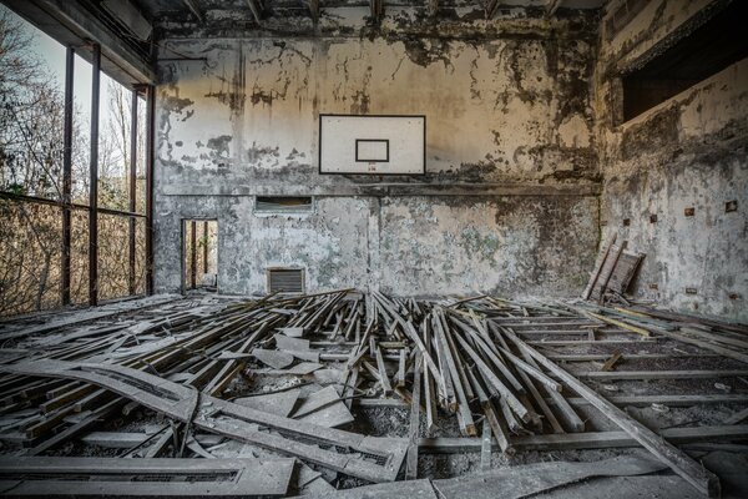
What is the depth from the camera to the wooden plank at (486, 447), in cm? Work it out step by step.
Edges: (486, 418), (484, 469)
Physical size across the line of sight ≈ 29.4 cm
Size in pixels = √((486 − 484)² + (469 − 418)²) = 51 px
Focal length ≈ 330 px
Depth = focal length × physical size / size in pixels = 330 × 29.4 / 51 = 190.2 cm
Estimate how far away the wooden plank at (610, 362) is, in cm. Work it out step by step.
Edges: (601, 370), (621, 352)
Physical size across the line of sight ≈ 25.6 cm
Size in pixels = √((621 − 601)² + (370 − 352)²) = 27 px
Depth = focal length × physical size / size in pixels = 330 × 25.6 / 27 = 312.9 cm
